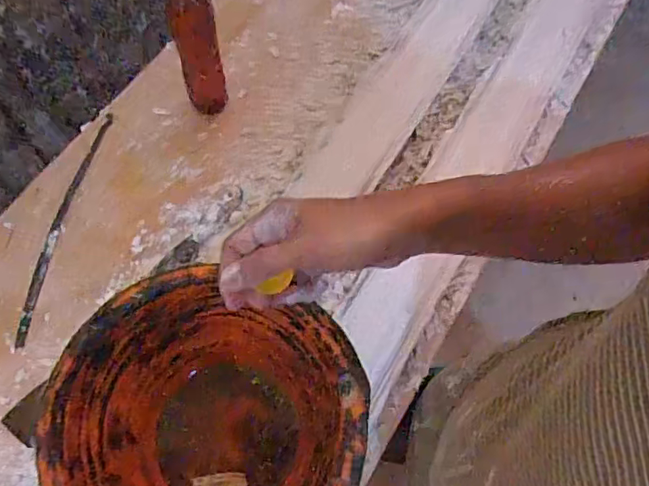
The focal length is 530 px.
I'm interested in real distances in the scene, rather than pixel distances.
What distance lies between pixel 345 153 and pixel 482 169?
19.8 centimetres

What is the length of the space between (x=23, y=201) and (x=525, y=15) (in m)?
0.815

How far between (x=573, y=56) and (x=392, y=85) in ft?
1.019

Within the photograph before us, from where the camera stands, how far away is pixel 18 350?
2.076 feet

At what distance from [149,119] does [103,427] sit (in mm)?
476

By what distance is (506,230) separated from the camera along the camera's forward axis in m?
0.391

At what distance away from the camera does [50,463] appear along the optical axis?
1.288 feet

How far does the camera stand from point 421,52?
813 millimetres

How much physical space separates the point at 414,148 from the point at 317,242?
431 mm

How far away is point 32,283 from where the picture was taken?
65.9cm

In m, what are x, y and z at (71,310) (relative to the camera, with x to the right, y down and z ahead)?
(-0.324, 0.086, 0.651)

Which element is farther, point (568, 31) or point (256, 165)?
point (568, 31)

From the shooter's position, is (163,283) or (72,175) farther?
(72,175)

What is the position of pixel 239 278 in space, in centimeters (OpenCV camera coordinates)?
(-5.8, 2.4, 35.3)

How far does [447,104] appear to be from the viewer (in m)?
0.789

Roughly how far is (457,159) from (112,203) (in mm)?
490

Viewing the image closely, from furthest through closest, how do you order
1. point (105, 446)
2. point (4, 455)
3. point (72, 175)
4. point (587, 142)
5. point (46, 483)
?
1. point (587, 142)
2. point (72, 175)
3. point (4, 455)
4. point (105, 446)
5. point (46, 483)

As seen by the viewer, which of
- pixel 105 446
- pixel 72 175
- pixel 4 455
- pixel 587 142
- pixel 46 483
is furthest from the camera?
pixel 587 142

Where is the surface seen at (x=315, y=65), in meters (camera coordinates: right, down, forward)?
(-0.015, -0.283, 0.845)

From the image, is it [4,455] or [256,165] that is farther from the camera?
[256,165]

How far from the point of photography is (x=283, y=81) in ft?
2.728

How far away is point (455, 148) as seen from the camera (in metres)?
0.746

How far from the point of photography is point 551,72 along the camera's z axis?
84.0cm
